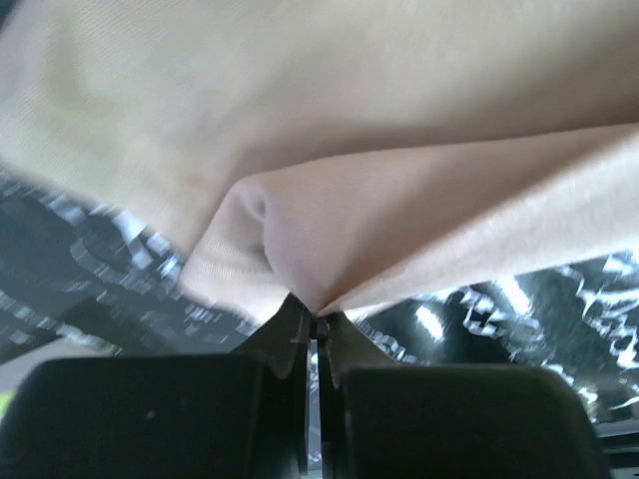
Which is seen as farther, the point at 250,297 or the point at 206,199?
the point at 250,297

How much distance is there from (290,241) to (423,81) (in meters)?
0.063

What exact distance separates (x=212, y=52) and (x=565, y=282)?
6.26 inches

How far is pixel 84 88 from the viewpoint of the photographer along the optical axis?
11.0 cm

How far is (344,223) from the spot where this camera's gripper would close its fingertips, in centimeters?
3.7

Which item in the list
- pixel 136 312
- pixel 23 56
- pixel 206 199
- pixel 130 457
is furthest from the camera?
pixel 136 312

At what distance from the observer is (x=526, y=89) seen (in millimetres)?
108

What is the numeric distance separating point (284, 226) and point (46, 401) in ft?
0.325

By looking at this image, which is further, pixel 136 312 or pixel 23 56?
pixel 136 312

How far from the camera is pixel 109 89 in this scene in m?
0.110

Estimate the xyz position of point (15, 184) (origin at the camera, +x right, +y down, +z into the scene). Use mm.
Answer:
(-122, -24, 154)

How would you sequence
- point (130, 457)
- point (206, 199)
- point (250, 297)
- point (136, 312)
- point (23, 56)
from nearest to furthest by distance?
point (130, 457) → point (23, 56) → point (206, 199) → point (250, 297) → point (136, 312)

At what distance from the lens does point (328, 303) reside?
0.123 metres

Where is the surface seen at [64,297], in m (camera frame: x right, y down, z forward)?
(-0.138, 0.029, 0.207)

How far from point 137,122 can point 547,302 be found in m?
0.177

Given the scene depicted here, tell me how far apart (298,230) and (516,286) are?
0.102 meters

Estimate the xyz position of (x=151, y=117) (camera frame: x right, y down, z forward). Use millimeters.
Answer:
(-51, -38, 117)

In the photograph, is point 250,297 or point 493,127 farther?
point 250,297

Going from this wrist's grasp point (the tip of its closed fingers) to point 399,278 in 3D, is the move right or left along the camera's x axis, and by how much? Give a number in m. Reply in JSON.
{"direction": "right", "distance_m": 0.026}

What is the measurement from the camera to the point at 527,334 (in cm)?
18.9

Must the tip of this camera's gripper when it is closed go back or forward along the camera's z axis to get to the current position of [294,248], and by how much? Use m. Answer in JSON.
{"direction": "back", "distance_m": 0.021}

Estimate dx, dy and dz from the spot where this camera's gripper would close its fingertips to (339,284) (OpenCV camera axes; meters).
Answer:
(0.008, -0.006, -0.024)

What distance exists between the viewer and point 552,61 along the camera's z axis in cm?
10.2

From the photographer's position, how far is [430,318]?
0.615 ft

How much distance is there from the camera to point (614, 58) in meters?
0.101

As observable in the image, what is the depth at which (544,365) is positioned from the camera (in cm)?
20.6

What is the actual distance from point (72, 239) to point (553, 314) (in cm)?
22.1
